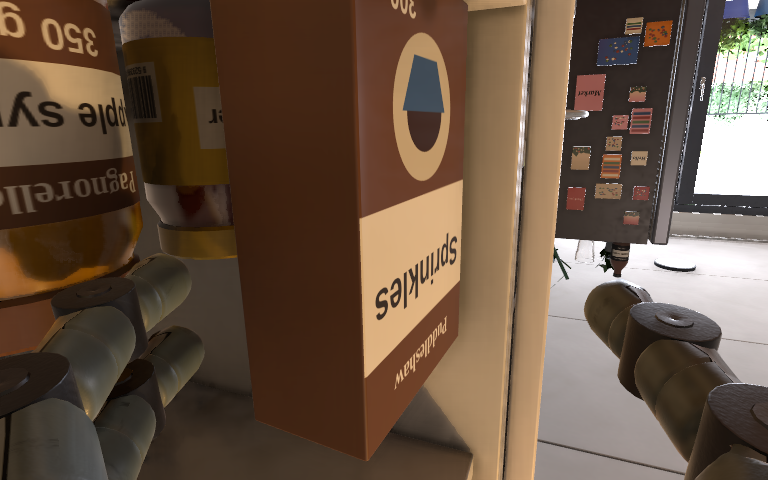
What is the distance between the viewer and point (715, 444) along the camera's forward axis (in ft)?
0.23

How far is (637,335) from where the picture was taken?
0.331ft

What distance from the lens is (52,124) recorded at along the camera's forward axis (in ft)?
0.37

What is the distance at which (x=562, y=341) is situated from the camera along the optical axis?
2381 mm

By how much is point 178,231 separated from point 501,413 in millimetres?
199

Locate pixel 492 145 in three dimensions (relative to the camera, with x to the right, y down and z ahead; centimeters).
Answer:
(5.4, -4.7, 21.4)

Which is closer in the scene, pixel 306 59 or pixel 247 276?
pixel 306 59

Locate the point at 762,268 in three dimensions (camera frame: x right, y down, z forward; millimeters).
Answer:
(3062, 231, 3494)

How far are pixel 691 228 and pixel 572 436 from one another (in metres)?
3.92

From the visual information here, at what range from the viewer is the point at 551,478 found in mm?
1463

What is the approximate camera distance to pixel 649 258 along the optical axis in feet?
12.47

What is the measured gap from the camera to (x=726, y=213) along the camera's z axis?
14.509 ft

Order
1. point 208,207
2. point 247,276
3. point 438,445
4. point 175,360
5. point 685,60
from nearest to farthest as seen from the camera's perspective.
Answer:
point 175,360 → point 247,276 → point 208,207 → point 438,445 → point 685,60

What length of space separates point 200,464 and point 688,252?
469.8 cm

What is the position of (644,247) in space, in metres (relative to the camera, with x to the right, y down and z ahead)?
(2.495, 0.072, 4.136)

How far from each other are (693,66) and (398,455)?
1353 millimetres

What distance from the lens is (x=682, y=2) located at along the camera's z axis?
114.4cm

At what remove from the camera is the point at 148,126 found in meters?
0.19

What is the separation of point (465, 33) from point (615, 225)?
1.31 meters

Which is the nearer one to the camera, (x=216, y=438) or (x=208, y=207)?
(x=208, y=207)

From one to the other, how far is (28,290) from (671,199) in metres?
1.47

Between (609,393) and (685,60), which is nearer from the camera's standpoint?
(685,60)

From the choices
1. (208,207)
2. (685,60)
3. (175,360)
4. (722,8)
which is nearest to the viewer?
(175,360)
